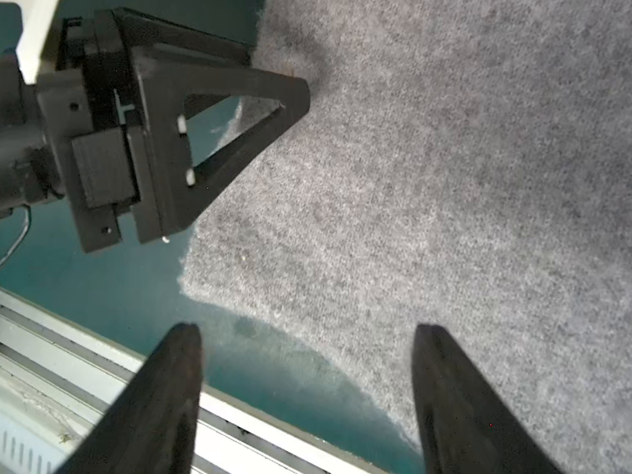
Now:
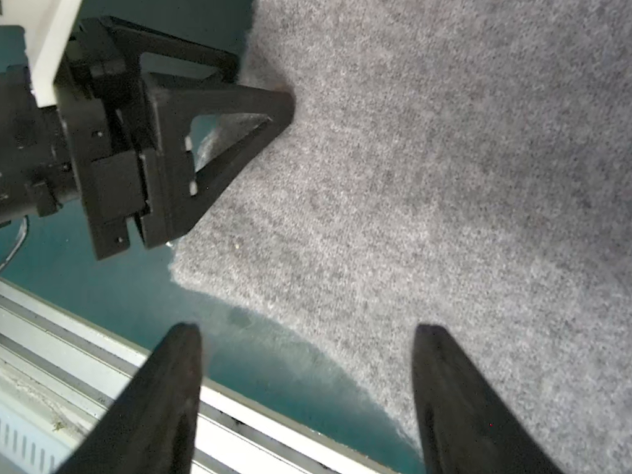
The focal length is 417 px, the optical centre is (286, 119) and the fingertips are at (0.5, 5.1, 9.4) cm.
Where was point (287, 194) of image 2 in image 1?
[291, 207]
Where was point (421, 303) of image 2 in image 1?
[421, 311]
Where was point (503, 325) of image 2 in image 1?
[499, 330]
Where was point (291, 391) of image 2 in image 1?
[296, 400]
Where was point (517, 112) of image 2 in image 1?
[509, 128]
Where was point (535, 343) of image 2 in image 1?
[530, 348]
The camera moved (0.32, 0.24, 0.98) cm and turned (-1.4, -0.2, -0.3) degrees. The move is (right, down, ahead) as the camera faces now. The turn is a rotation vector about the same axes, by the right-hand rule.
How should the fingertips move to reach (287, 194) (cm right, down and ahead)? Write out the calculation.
In image 1: (291, 207)
Lens distortion: small
Corrected for the turn = (291, 207) rotated by (1.4, 0.2, 0.3) degrees = (292, 196)
Disparity in x = 292 − 287 = 5 px, too small to triangulate
Depth ≈ 21.4 cm
Right of the camera ≈ 0.1 cm
Down from the camera ≈ 3.6 cm
From the fingertips = (right, down, depth) − fingertips = (0.1, 3.6, 21.4) − (0.5, 5.1, 9.4) = (-0.4, -1.5, 12.0) cm
Between the fingers? no
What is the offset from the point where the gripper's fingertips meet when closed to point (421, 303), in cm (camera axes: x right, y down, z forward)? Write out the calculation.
In image 1: (421, 311)
Lens distortion: small
Corrected for the turn = (421, 311) rotated by (1.4, 0.2, 0.3) degrees = (420, 300)
Disparity in y = 300 − 303 = -3 px, too small to triangulate
Depth ≈ 18.8 cm
Right of the camera ≈ 6.1 cm
Down from the camera ≈ 7.8 cm
From the fingertips = (right, down, depth) − fingertips = (6.1, 7.8, 18.8) − (0.5, 5.1, 9.4) = (5.6, 2.7, 9.4) cm
Between the fingers? no
